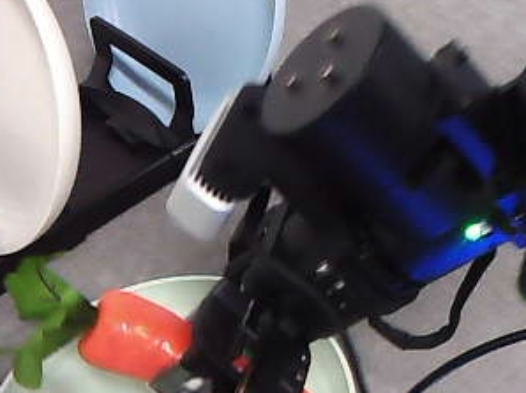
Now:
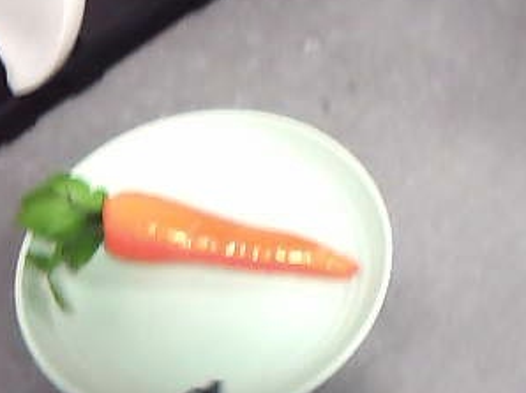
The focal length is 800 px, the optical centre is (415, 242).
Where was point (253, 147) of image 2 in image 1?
hidden
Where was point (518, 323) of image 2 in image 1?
out of view
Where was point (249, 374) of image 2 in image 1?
out of view
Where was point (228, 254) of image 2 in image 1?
out of view
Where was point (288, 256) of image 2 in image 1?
out of view
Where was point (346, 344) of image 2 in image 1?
out of view
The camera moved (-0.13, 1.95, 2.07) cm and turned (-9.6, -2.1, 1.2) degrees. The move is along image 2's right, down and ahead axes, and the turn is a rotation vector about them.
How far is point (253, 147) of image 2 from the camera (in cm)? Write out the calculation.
Same point in image 1: hidden, so can't triangulate
Depth: about 48.5 cm
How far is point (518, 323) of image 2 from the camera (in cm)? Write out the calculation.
Same point in image 1: out of view, so can't triangulate
Depth: about 44.6 cm
